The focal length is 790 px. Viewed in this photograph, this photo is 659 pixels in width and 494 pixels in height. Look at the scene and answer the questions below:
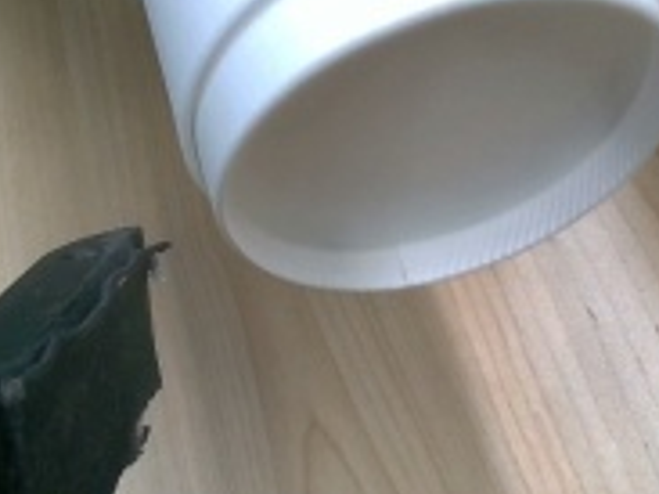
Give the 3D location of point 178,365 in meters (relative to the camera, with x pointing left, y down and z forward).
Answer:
(0.043, 0.034, 0.227)

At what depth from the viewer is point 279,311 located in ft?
0.751

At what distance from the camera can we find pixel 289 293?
0.231 m

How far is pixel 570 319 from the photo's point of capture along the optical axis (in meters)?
0.208

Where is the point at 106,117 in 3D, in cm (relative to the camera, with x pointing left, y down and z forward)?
(7.9, -4.6, 28.2)

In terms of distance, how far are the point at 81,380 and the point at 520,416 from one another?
14.6 cm

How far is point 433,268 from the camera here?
12.9cm

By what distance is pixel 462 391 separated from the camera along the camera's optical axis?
205 mm

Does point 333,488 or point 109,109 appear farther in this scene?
point 109,109

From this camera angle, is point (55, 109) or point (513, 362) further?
point (55, 109)

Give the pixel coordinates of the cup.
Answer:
(394, 30)

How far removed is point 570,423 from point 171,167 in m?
0.151

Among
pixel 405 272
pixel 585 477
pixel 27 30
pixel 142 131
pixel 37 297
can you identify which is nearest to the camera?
pixel 37 297

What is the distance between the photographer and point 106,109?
11.16 inches

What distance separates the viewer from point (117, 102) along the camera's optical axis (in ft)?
0.933

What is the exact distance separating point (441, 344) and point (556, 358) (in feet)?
0.101

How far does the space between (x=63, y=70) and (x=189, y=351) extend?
0.436 ft

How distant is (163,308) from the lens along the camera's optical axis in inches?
9.37
